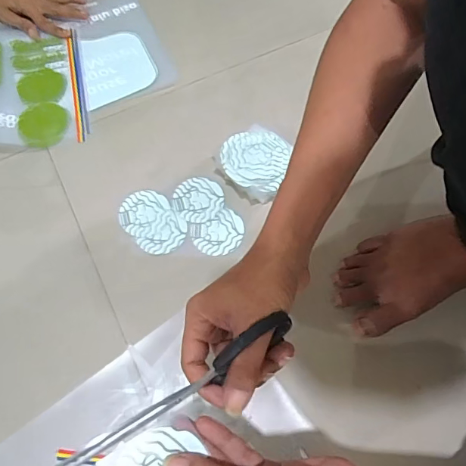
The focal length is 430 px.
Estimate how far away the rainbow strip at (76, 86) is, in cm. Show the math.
Edges: (71, 29), (84, 141)
Actual size: about 17.5 cm
Apparent size = sqrt((84 - 71)^2 + (141 - 29)^2) = 113 px
Distance = focal length * actual size / apparent size = 430 * 17.5 / 113 = 66.6 cm
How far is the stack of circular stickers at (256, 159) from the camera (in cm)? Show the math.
Edges: (219, 156), (290, 156)
Actual size: about 9.6 cm
Apparent size = 290 - 219 = 71 px
Distance = focal length * actual size / apparent size = 430 * 9.6 / 71 = 58.1 cm
